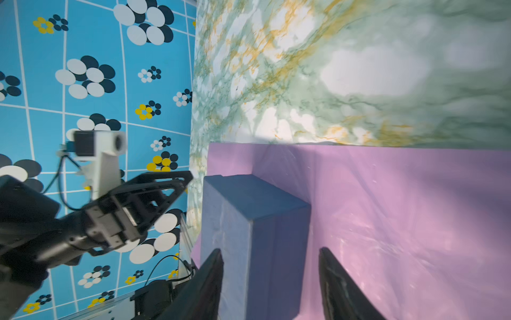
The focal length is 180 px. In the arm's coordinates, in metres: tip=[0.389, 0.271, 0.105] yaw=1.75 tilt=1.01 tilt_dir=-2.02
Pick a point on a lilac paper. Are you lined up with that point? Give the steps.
Lilac paper: pixel (410, 218)
Going straight down, the gripper lands at: (354, 223)
Error right in the image ≈ 0.040 m
Error up in the image ≈ 0.012 m
Image right, in the arm's axes = (cos(yaw), sin(yaw)) = (cos(1.75), sin(1.75)) = (-0.178, 0.984)
Image up, in the arm's axes = (-sin(yaw), cos(yaw)) = (-0.984, -0.178)
Move = error right · image right + error up · image up = 0.040 · (-0.178, 0.984) + 0.012 · (-0.984, -0.178) = (-0.019, 0.037) m
Goal = tip + move = (0.389, 0.271) + (-0.019, 0.037) = (0.370, 0.308) m
Length of the move = √((-0.019)² + 0.037²) = 0.042 m
Lined up (within 0.02 m)? 0.042 ≥ 0.02, so no
